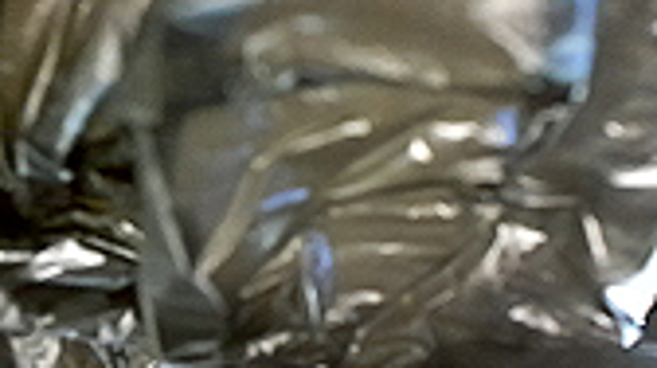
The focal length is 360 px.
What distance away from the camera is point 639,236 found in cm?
15.6

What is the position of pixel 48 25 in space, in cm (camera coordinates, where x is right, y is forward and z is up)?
(-9.3, 11.8, 5.3)

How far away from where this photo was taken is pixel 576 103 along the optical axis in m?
0.135

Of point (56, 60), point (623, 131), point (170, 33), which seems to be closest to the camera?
point (170, 33)

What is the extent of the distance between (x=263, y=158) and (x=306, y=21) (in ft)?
0.149

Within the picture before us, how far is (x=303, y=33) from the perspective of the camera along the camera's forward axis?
11.3 cm

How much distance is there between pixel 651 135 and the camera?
14.1cm

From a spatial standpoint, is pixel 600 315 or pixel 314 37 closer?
pixel 314 37

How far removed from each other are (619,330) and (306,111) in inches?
6.10

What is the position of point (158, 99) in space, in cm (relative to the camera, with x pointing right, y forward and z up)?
(-4.7, 9.7, 2.3)

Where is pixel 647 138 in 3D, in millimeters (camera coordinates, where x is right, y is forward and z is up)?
(126, 140, 18)

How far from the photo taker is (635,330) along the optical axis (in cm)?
15.2

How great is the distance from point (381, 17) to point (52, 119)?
104mm

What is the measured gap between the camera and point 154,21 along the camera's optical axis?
0.093 meters

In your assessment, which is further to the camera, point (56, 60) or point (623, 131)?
point (623, 131)

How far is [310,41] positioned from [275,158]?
40mm

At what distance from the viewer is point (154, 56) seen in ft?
0.310

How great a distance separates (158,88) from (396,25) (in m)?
0.075

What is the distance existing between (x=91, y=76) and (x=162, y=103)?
0.028 m

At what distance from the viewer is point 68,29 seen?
0.383 feet

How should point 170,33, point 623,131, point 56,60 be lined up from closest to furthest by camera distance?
point 170,33 → point 56,60 → point 623,131

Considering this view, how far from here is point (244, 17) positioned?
0.363ft

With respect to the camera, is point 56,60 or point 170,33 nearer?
point 170,33
